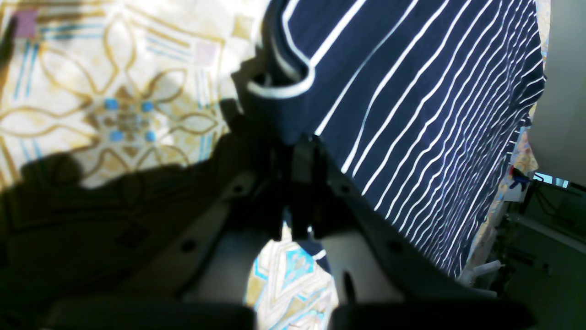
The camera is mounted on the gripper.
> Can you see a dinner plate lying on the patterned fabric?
No, there is no dinner plate on it.
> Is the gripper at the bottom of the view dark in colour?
Yes, the gripper is black.
> Of the two, the spot at column 259, row 61 and the shirt seen at column 412, row 114, which one is farther back?
The shirt seen at column 412, row 114.
> Now find how far the spot at column 95, row 72 is from the shirt seen at column 412, row 114.
180 millimeters.
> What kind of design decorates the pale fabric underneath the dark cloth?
It has a floral and geometric design with blue and tan accents.
> How far off is the spot at column 207, row 13 from the spot at column 152, row 37?
18 millimeters.
> Can you estimate how far the spot at column 239, row 24 is from the spot at column 259, row 61?
13 millimeters.
